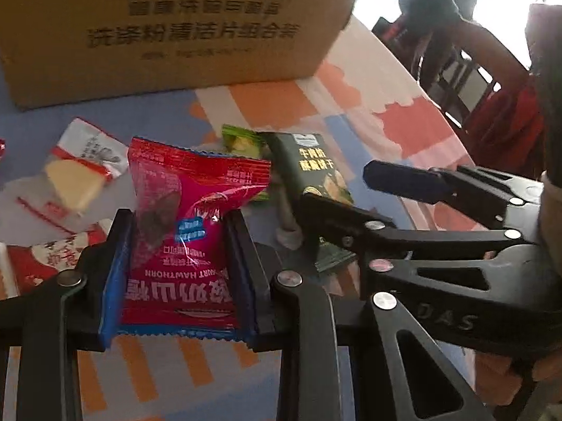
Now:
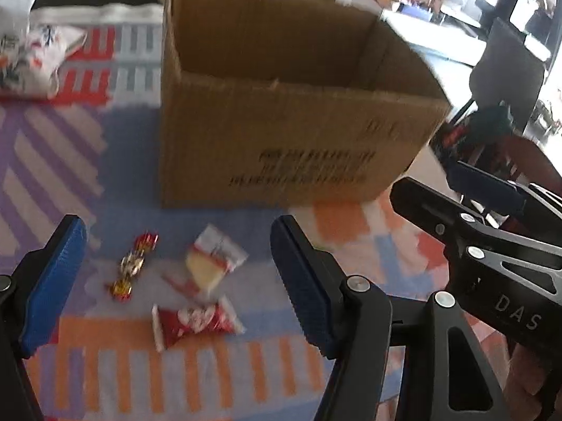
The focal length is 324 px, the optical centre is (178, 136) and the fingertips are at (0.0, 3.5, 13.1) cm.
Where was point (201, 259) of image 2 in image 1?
[68, 165]
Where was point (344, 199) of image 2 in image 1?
[272, 75]
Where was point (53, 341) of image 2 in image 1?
out of view
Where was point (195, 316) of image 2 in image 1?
[58, 250]
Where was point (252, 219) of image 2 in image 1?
[142, 108]
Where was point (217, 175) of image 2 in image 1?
[67, 29]
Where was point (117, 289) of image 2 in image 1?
out of view
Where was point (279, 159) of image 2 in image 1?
out of view
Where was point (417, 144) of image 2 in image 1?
out of view
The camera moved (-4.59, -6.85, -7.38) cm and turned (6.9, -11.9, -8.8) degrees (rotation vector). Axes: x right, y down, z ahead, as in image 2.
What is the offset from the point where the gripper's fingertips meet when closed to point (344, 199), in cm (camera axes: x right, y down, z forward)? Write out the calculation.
In image 1: (272, 75)
Lens distortion: too large to triangulate
Depth by eye ≈ 28.4 cm
Right of the camera ≈ 16.3 cm
Down from the camera ≈ 6.2 cm
From the fingertips = (right, down, depth) − fingertips = (16.3, 6.2, 28.4) − (0.0, 3.5, 13.1) = (16.3, 2.7, 15.3) cm
Would closing now pinch that exact spot? no
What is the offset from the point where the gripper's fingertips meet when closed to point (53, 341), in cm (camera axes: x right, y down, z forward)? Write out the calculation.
In image 1: out of view, so can't triangulate
Depth by eye ≈ 19.3 cm
Right of the camera ≈ -9.3 cm
Down from the camera ≈ 15.3 cm
From the fingertips = (right, down, depth) − fingertips = (-9.3, 15.3, 19.3) − (0.0, 3.5, 13.1) = (-9.3, 11.8, 6.2) cm
Would closing now pinch that exact spot? no
